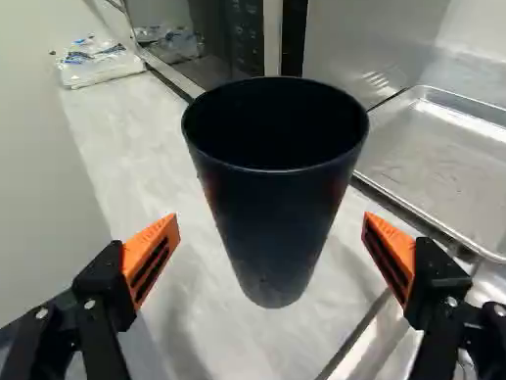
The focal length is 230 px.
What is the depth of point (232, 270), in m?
0.23
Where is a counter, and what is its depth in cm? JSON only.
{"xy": [122, 142], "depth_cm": 38.2}
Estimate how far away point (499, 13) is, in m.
0.37
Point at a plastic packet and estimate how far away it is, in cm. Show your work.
Position in the image: (98, 60)
Edge pixels: (58, 68), (128, 50)
Size in the image = √((128 - 58)² + (68 - 50)²) = 72 px
Actual size ≈ 15.6 cm
Depth = focal length · actual size / size in the image = 230 · 15.6 / 72 = 49.8 cm
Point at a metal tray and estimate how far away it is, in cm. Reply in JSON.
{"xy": [459, 157], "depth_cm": 33.5}
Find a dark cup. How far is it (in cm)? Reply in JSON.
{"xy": [275, 187], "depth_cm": 9.0}
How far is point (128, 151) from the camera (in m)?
0.37
